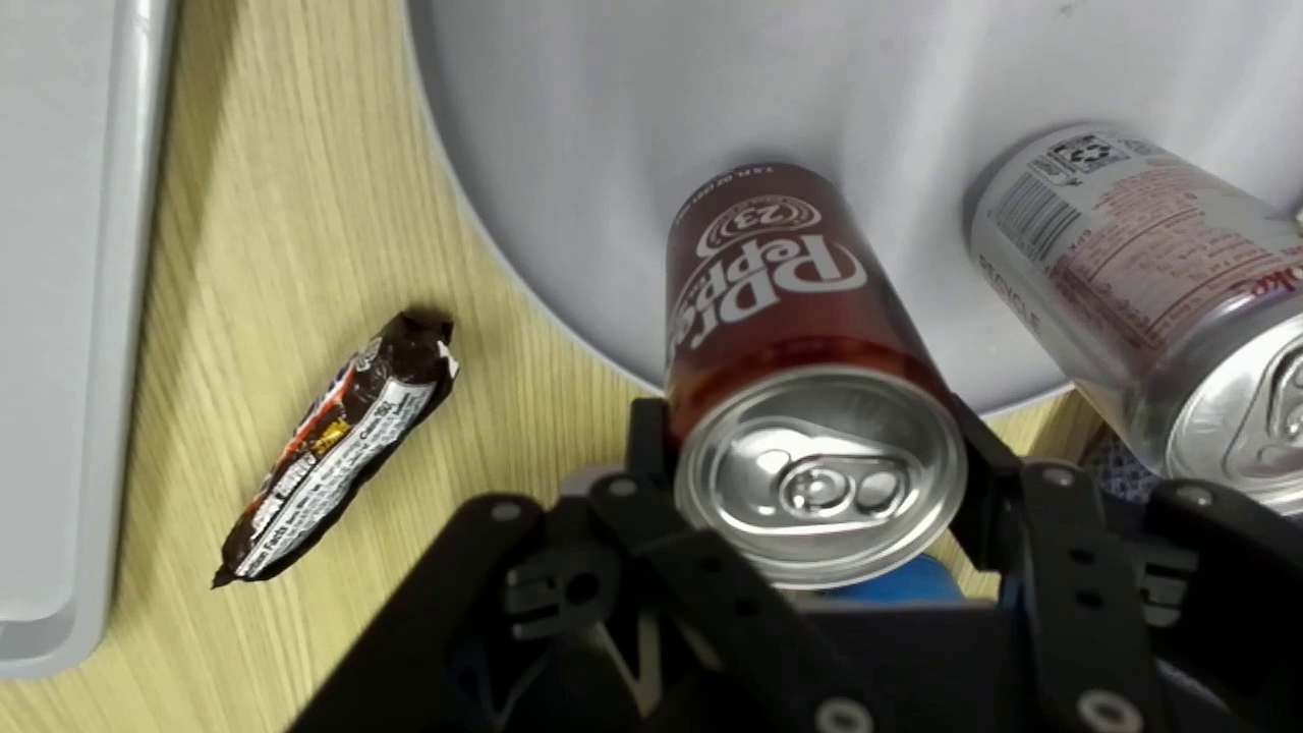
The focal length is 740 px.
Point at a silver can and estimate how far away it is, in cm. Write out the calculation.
Position in the image: (1150, 266)
Edge pixels: (1103, 417), (1233, 186)
Size in the image = √((1233 - 1103)² + (417 - 186)²) = 265 px
Physical size ≈ 6.0 cm
Depth = focal length · physical size / size in the image = 740 · 6.0 / 265 = 16.8 cm
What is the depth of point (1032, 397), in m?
0.255
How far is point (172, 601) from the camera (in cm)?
32.6
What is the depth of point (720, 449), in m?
0.139
